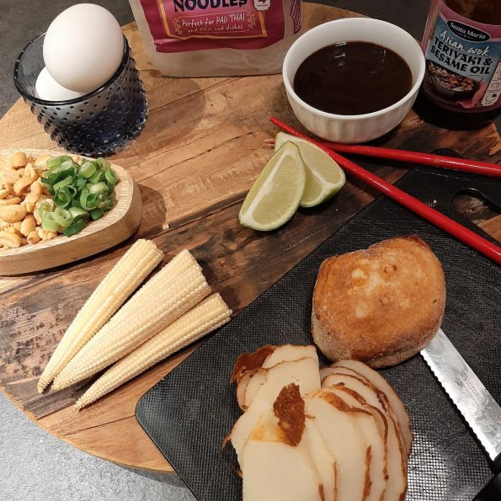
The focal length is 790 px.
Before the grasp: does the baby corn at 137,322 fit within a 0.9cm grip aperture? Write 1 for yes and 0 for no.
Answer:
0
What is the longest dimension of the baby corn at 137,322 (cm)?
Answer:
10cm
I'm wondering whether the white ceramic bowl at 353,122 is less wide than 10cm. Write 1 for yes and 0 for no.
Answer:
1
